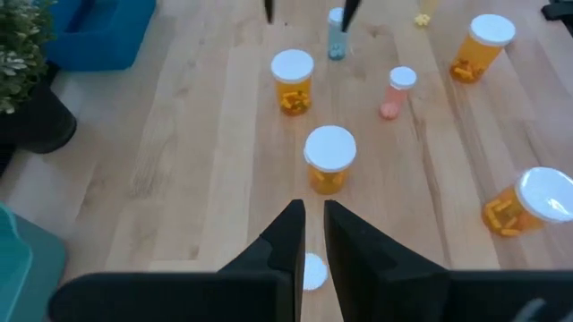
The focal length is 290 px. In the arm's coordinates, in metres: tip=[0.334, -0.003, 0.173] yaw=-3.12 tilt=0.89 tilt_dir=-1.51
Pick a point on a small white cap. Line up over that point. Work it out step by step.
Small white cap: at (312, 270)
Where the gripper would land: (312, 273)
Gap right in the picture ~ 0.000 m
Gap up in the picture ~ 0.002 m
Picture right, in the arm's axes = (cos(yaw), sin(yaw)) = (cos(-3.12), sin(-3.12)) = (-1.000, -0.022)
Picture up, in the arm's axes = (-sin(yaw), cos(yaw)) = (0.022, -1.000)
Move = gap right * picture right + gap up * picture up = 0.000 * (-1.000, -0.022) + 0.002 * (0.022, -1.000) = (0.000, -0.002) m
Target = tip + move = (0.334, -0.003) + (0.000, -0.002) = (0.334, -0.005) m
Length of the move = sqrt(0.000**2 + (-0.002)**2) = 0.002 m
Lined up already (within 0.02 m)? 0.002 < 0.02, so yes
